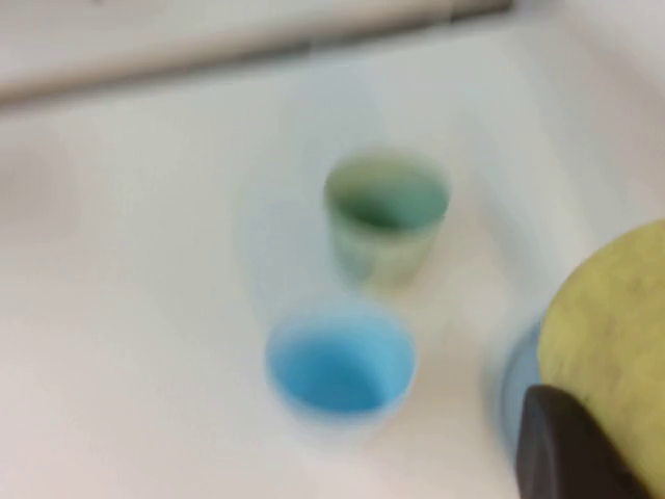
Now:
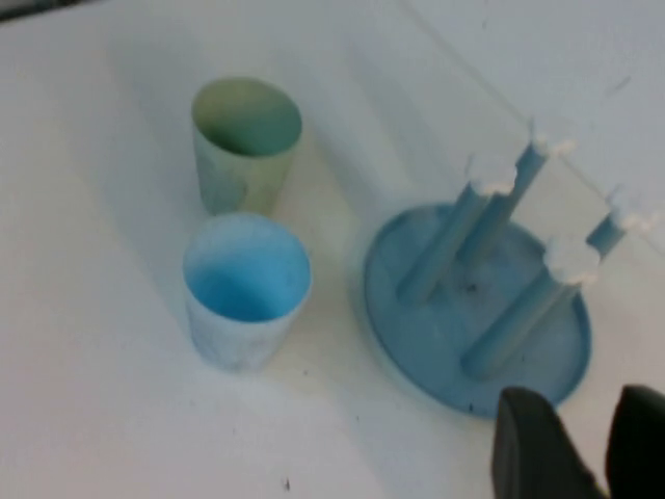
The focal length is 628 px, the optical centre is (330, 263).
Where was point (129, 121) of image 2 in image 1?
[284, 176]
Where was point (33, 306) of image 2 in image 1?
[144, 360]
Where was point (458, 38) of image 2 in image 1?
out of view
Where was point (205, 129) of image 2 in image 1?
[341, 200]
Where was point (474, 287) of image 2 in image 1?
hidden
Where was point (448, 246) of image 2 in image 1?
hidden
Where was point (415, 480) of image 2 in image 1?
out of view
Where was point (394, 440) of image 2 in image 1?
out of view
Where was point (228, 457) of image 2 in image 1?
out of view
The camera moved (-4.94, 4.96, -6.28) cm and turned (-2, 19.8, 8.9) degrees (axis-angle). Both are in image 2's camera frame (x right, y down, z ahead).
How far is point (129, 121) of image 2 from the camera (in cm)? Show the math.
Match in image 1: (284, 176)
Lens distortion: small
With the camera's turn undone = (284, 176) rotated by (2, -19.8, -8.9) degrees = (34, 171)
Disparity in x = 34 - 129 = -95 px
Pixels from centre = 34 - 330 = -296 px
Depth = (focal length * move right - pixels from centre * move ahead) / disparity = (628 * (-4.94) - (-296) * (-6.28)) / (-95) = (-3102.32 - 1858.88) / (-95) = -4961.2 / (-95) = 52.2 cm
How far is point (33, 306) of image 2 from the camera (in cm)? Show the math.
Match in image 1: (144, 360)
Lens distortion: small
With the camera's turn undone = (144, 360) rotated by (2, -19.8, -8.9) degrees = (-108, 404)
Disparity in x = -108 - 33 = -141 px
Pixels from centre = -108 - 330 = -438 px
Depth = (focal length * move right - pixels from centre * move ahead) / disparity = (628 * (-4.94) - (-438) * (-6.28)) / (-141) = (-3102.32 - 2750.64) / (-141) = -5852.96 / (-141) = 41.5 cm
